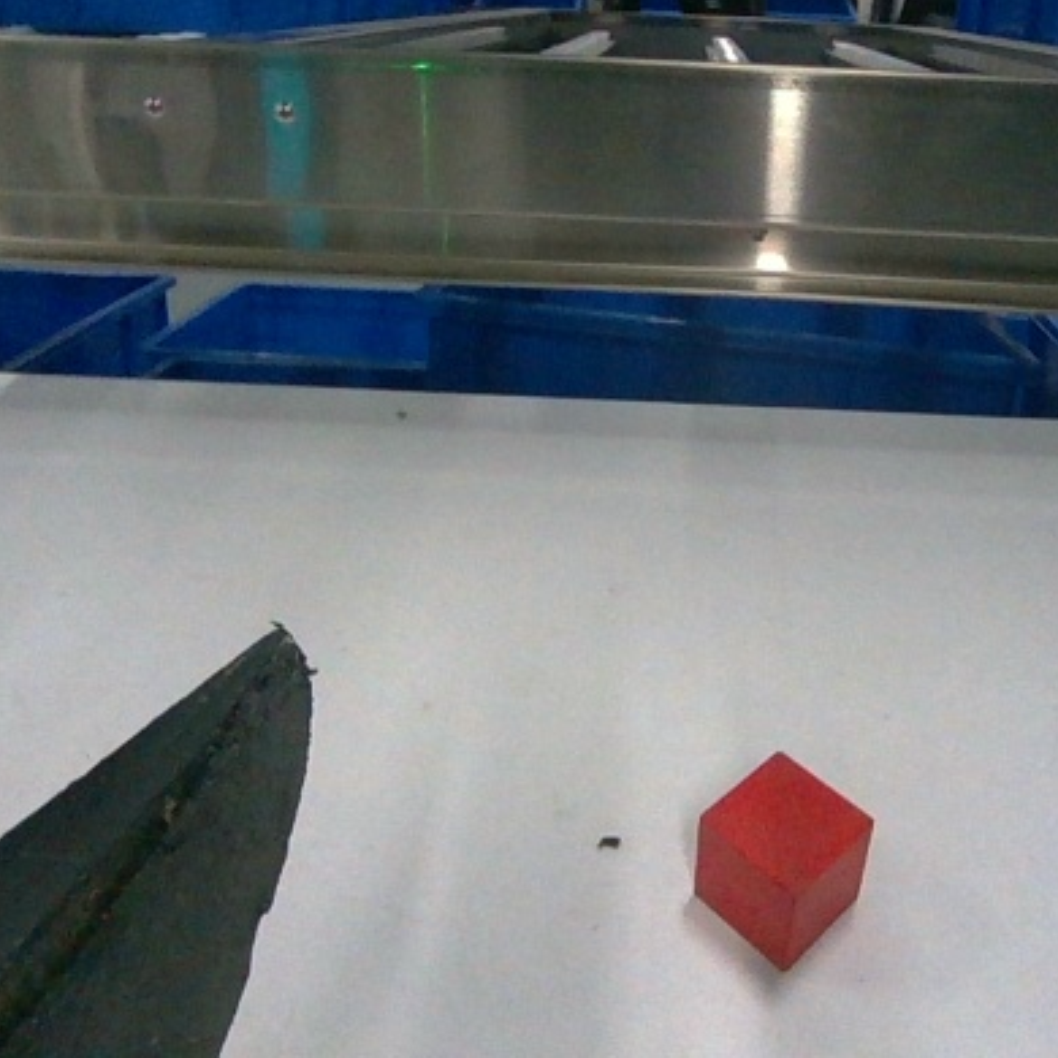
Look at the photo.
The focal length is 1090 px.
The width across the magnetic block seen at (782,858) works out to 4 centimeters.
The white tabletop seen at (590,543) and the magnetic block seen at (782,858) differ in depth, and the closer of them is the magnetic block.
